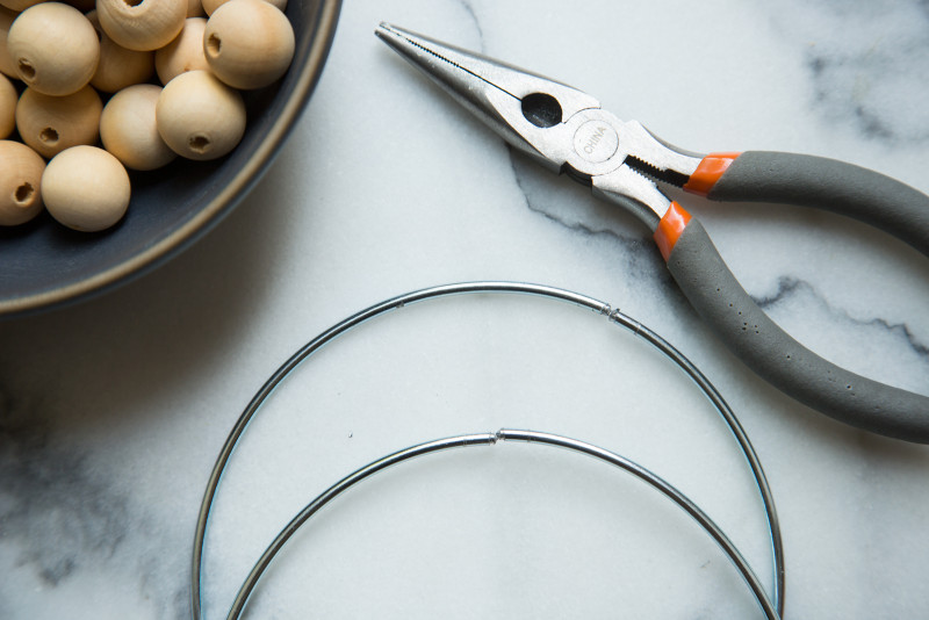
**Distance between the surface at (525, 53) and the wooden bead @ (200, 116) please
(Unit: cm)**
8

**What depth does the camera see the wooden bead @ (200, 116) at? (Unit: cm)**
22

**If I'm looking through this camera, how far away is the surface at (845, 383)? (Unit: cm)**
24

